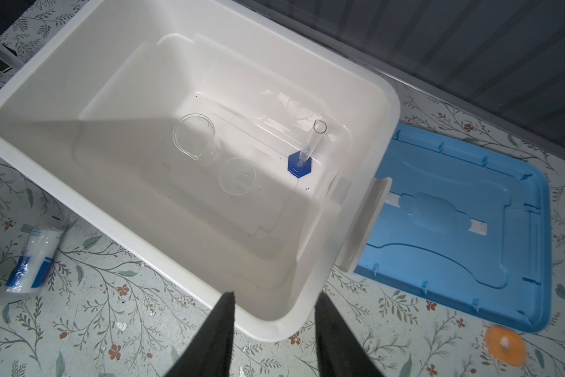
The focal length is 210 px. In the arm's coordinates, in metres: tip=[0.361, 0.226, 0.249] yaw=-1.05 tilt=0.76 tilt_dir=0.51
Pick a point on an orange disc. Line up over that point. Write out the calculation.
Orange disc: at (505, 346)
Where the gripper would land: (271, 267)
Gap right in the picture ≈ 0.322 m
Gap up in the picture ≈ -0.095 m
Picture right, in the arm's axes = (cos(yaw), sin(yaw)) = (cos(-1.05), sin(-1.05)) = (0.498, -0.867)
Picture up, in the arm's axes = (-sin(yaw), cos(yaw)) = (0.867, 0.498)
Move = gap right · picture right + gap up · picture up = 0.322 · (0.498, -0.867) + (-0.095) · (0.867, 0.498) = (0.078, -0.326) m
Target = tip + move = (0.361, 0.226) + (0.078, -0.326) = (0.439, -0.100) m
Length of the move = √(0.078² + (-0.326)²) = 0.335 m
Lined up before the move (within 0.02 m)? 0.335 ≥ 0.02, so no
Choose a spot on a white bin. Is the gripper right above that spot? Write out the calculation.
White bin: at (360, 82)
Where the gripper would land: (271, 267)
Gap right in the picture ≈ 0.085 m
Gap up in the picture ≈ 0.168 m
Picture right, in the arm's axes = (cos(yaw), sin(yaw)) = (cos(-1.05), sin(-1.05)) = (0.498, -0.867)
Picture up, in the arm's axes = (-sin(yaw), cos(yaw)) = (0.867, 0.498)
Move = gap right · picture right + gap up · picture up = 0.085 · (0.498, -0.867) + 0.168 · (0.867, 0.498) = (0.188, 0.010) m
Target = tip + move = (0.361, 0.226) + (0.188, 0.010) = (0.549, 0.236) m
Length of the move = √(0.188² + 0.010²) = 0.188 m
Lined up (within 0.02 m)? 0.188 ≥ 0.02, so no
